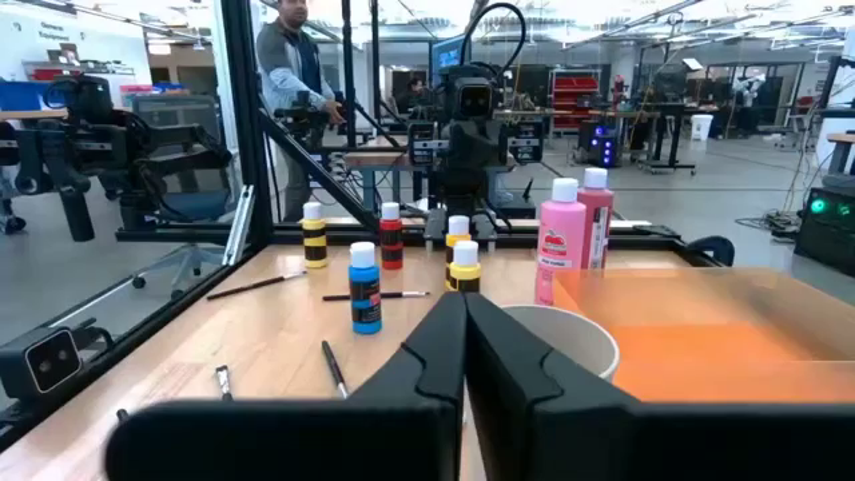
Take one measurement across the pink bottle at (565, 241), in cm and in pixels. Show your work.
True size ~ 4.9 cm
Edges: (539, 240), (583, 243)
Size in the image = sqrt((583 - 539)**2 + (243 - 240)**2) = 44 px
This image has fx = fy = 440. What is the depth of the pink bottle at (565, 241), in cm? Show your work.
Depth = focal length * true size / size in the image = 440 * 4.9 / 44 = 49.0 cm
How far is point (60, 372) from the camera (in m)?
0.382
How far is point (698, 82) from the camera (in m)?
5.052
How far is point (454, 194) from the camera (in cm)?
74.6
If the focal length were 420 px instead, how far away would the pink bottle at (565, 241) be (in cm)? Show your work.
Depth = focal length * true size / size in the image = 420 * 4.9 / 44 = 46.8 cm
